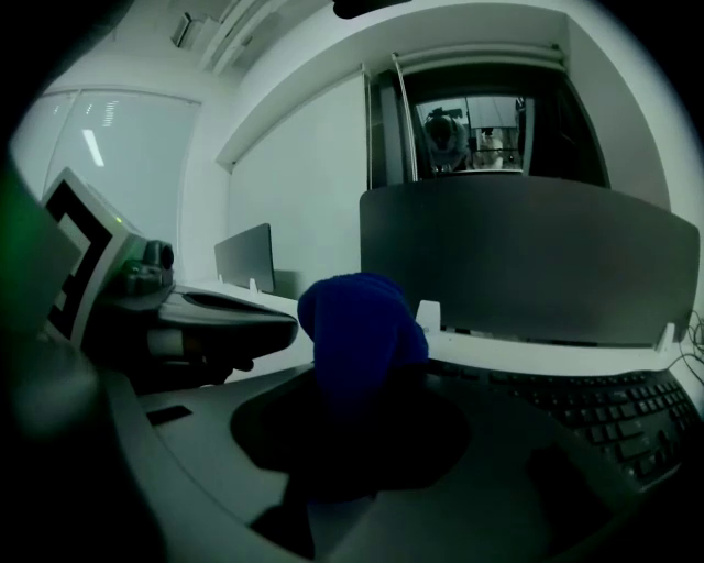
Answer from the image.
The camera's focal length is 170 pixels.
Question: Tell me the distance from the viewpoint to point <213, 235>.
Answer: 1086 millimeters.

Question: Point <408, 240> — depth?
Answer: 259 millimeters.

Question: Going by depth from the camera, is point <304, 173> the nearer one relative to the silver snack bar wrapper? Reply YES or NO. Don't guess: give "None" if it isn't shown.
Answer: None

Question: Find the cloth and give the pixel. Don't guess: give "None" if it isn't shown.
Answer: <356, 324>

